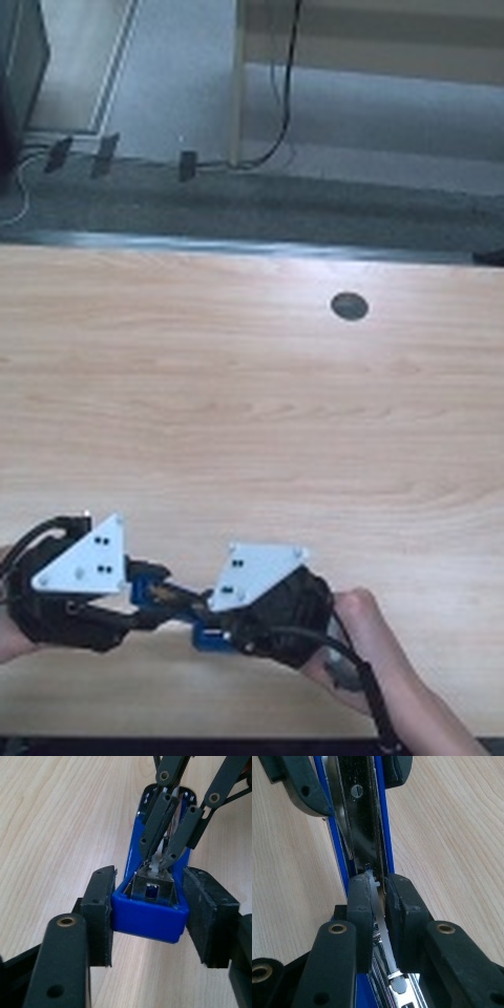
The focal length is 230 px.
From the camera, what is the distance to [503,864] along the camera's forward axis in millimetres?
191

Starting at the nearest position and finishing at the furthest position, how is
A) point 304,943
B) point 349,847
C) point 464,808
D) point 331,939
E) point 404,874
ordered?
point 331,939
point 349,847
point 304,943
point 404,874
point 464,808

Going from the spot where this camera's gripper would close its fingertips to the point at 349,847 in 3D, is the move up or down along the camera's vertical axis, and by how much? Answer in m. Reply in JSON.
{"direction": "up", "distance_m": 0.020}

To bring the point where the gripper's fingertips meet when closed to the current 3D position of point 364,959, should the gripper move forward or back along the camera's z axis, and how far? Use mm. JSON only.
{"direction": "back", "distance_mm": 36}

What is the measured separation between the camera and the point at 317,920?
0.15 meters

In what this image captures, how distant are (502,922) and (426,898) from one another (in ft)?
0.19

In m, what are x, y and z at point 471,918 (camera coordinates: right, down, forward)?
(0.066, 0.026, 0.169)

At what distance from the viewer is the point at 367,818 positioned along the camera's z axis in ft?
0.28

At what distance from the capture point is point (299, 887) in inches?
6.22

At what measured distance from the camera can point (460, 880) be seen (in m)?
0.18

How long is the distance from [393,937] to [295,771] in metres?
0.07

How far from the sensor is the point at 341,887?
0.16 m

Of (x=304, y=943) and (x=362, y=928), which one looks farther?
(x=304, y=943)

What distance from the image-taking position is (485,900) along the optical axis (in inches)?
6.93

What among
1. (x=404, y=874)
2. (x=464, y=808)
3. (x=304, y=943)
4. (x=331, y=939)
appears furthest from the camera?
(x=464, y=808)

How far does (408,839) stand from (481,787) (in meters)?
0.10

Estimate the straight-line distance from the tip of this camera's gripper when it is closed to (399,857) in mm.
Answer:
74

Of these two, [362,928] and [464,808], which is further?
[464,808]

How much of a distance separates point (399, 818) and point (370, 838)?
11.4 cm

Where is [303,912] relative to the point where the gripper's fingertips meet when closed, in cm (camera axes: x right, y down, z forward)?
(-5.1, 1.4, 3.9)

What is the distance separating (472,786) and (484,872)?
3.60 inches

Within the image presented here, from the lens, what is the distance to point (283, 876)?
160 millimetres

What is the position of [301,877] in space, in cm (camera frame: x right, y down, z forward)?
(-5.5, -0.3, 16.1)

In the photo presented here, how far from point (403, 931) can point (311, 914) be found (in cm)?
9.3

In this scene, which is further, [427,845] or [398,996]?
[427,845]

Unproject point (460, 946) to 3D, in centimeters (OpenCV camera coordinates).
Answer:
(2.2, 1.7, 6.3)

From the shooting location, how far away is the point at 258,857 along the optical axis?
0.16 metres
